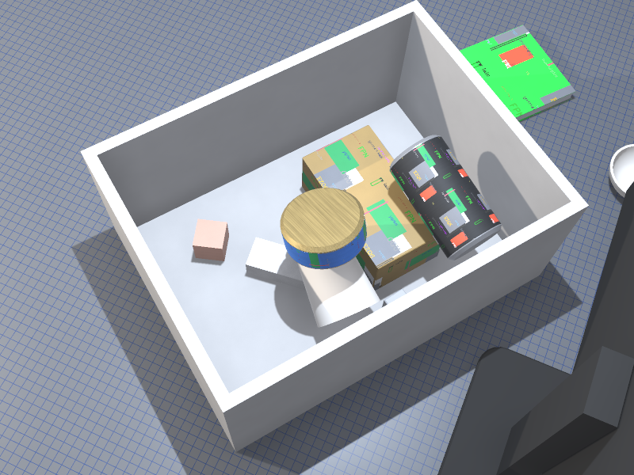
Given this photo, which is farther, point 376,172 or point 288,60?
point 376,172

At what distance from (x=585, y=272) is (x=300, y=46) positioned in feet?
1.537

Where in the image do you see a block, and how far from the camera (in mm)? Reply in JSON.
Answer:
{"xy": [273, 264], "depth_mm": 886}

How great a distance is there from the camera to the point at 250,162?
946 millimetres

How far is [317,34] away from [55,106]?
356mm

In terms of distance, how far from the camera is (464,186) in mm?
810

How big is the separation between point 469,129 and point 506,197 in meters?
0.086

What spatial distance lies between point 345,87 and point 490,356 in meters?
0.349

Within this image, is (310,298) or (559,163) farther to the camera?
(559,163)

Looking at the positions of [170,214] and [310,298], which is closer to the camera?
[310,298]

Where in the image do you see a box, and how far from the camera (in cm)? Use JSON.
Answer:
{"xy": [380, 202], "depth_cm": 87.7}

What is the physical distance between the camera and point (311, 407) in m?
0.839

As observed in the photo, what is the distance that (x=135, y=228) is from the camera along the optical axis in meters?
0.741

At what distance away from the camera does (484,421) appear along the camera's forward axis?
831mm

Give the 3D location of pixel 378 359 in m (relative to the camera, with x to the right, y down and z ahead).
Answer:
(0.064, 0.127, 0.821)

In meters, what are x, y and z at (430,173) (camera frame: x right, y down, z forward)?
(0.117, -0.066, 0.810)

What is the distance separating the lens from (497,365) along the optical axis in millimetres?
858

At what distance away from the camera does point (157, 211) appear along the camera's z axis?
3.031 feet

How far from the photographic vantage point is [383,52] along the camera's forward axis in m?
0.905

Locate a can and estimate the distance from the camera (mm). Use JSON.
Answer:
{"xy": [444, 196], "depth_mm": 805}
